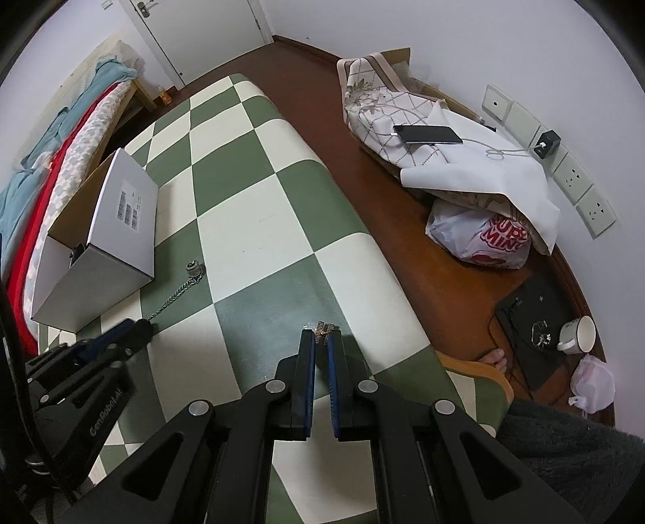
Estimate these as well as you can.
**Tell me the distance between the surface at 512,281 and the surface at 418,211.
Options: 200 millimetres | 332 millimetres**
332 millimetres

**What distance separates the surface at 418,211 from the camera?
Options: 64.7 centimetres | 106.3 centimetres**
64.7 centimetres

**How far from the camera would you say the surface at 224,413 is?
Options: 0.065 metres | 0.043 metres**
0.065 metres

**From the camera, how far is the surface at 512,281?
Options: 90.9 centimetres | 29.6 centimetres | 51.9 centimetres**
51.9 centimetres

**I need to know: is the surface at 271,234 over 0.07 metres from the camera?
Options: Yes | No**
Yes

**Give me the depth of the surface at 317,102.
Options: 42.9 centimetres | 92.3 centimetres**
92.3 centimetres

